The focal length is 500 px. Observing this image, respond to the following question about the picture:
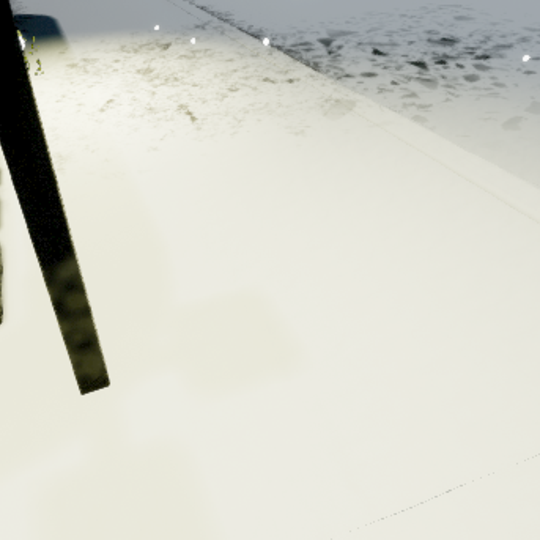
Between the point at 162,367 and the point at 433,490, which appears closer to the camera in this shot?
the point at 433,490

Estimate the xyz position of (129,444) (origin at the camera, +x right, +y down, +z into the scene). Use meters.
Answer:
(-0.77, 0.92, 2.72)

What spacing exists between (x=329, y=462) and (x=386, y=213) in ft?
7.70

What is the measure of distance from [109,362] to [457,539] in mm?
1995

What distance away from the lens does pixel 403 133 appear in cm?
558

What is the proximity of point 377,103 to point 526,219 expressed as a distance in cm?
312

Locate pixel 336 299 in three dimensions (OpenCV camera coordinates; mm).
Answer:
(419, 184, 3611)

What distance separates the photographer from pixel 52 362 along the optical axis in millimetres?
3110

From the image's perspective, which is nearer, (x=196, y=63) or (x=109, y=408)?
(x=109, y=408)

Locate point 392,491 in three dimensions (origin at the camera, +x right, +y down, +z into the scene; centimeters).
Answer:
(54, 102, 262)

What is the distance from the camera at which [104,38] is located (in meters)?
9.31

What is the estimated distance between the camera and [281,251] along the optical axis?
4.04 metres

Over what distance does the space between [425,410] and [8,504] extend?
2.21 metres

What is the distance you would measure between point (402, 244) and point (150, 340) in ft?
6.82

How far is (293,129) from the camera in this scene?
5778 millimetres

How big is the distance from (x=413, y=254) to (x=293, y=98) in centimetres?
339

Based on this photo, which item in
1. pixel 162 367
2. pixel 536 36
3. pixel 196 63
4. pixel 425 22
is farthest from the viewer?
pixel 425 22

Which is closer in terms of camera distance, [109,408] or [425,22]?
[109,408]

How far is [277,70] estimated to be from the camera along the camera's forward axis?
747 centimetres

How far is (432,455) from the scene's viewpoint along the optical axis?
9.09 feet

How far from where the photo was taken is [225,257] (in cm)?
396

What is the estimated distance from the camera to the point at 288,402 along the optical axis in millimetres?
2963

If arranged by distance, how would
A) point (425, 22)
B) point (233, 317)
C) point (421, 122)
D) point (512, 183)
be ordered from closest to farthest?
point (233, 317)
point (512, 183)
point (421, 122)
point (425, 22)
